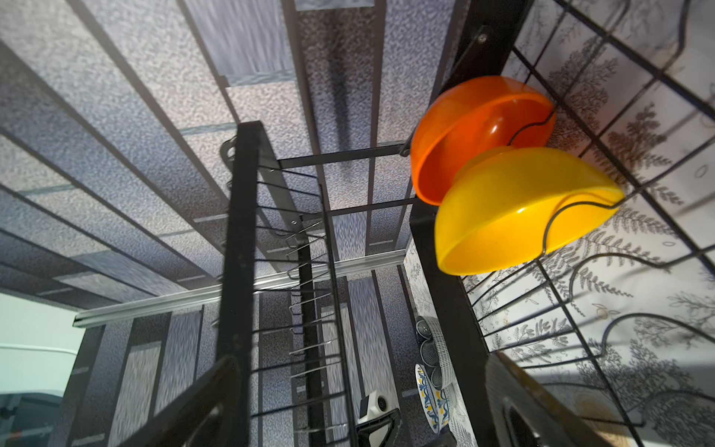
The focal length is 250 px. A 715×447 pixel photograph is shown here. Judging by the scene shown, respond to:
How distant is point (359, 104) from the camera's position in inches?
13.67

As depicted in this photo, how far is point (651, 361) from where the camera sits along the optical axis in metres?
0.16

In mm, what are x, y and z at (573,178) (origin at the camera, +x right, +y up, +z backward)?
(110, 23, -129)

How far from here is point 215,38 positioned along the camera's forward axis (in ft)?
0.84

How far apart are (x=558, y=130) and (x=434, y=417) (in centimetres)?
55.7

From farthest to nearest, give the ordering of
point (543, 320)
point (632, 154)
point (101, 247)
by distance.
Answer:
point (101, 247) → point (543, 320) → point (632, 154)

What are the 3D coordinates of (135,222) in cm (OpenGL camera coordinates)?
(-41.3, 0.4, -45.7)

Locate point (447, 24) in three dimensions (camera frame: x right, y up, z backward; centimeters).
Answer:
(9.7, 21.1, -28.1)

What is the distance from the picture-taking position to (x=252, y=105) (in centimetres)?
32.1

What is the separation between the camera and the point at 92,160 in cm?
34.1

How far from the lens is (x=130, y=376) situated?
66.5cm

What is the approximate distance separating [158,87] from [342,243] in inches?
18.95

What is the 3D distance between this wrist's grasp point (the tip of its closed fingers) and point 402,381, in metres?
0.66

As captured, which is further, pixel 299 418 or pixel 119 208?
pixel 299 418

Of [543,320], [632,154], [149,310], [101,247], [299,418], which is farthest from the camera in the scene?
[149,310]

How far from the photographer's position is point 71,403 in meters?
0.64

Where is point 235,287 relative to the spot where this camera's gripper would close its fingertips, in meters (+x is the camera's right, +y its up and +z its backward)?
(-0.068, 0.020, -0.038)

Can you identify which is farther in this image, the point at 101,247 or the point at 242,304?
the point at 101,247

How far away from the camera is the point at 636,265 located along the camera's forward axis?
6.31 inches

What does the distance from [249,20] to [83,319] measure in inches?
36.79

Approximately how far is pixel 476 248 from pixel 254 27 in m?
0.29

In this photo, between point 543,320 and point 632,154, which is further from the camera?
point 543,320

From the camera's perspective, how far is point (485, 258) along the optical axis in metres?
0.21

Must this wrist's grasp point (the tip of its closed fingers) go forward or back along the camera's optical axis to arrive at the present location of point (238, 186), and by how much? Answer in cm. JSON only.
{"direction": "forward", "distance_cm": 7.0}

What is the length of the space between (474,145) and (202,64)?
298 mm

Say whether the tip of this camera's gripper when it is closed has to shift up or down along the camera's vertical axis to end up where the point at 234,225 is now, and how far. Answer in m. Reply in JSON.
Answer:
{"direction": "up", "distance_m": 0.050}

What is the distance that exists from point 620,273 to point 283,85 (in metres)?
0.36
